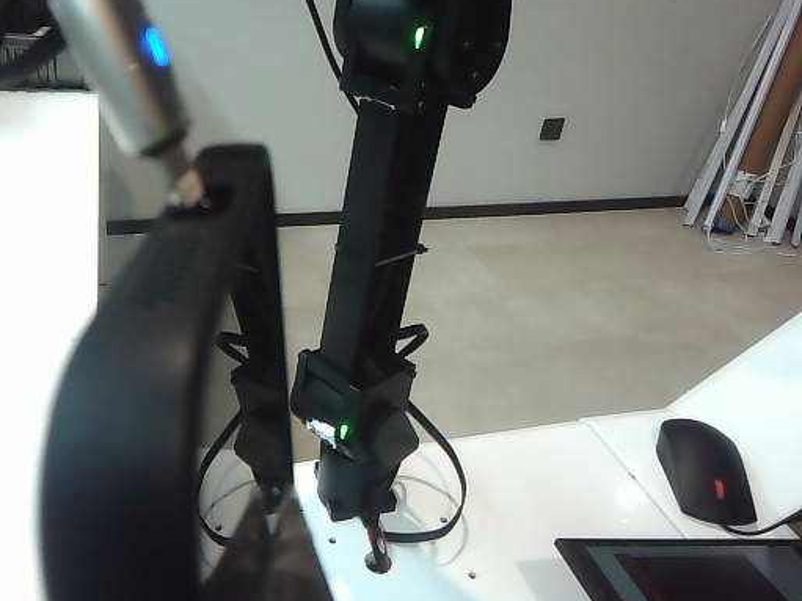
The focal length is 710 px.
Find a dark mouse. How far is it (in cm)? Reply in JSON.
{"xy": [702, 462], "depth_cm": 60.7}
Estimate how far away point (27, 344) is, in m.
0.715
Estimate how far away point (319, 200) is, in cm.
262.2
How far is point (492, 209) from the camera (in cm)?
273.5
